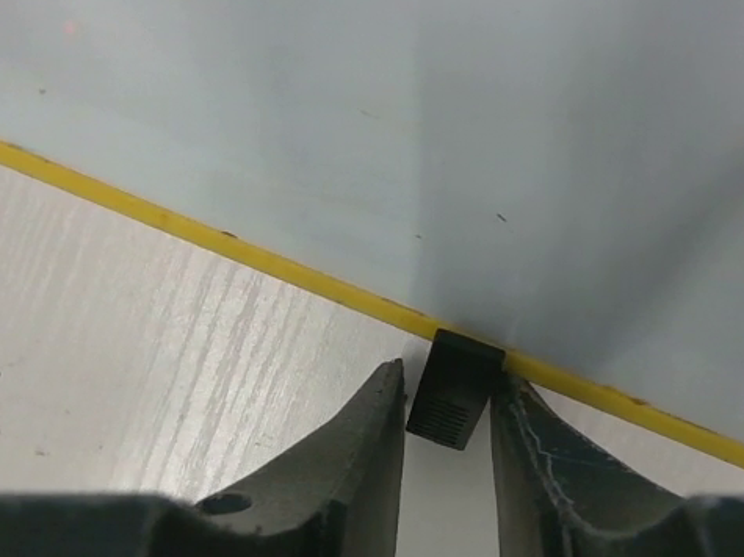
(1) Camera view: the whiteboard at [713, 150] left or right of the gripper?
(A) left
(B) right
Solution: B
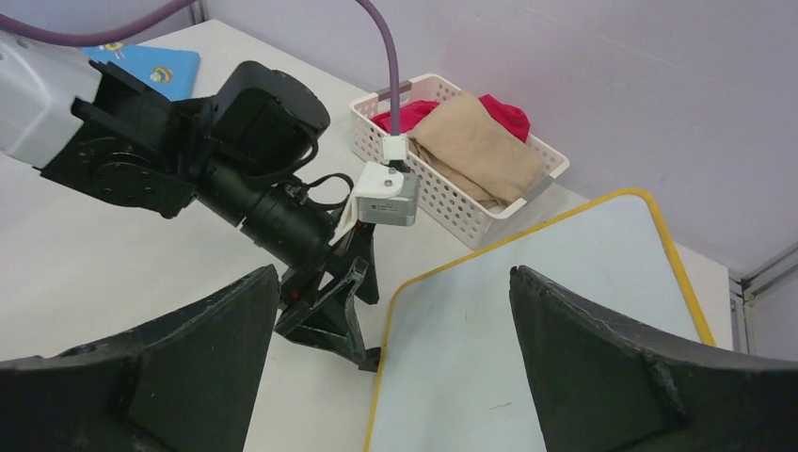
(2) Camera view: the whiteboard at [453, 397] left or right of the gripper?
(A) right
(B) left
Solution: A
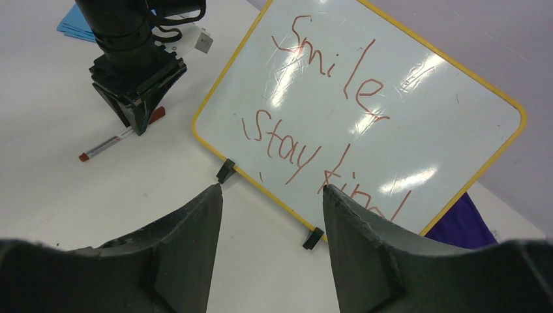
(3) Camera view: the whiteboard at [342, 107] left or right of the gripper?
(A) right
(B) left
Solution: A
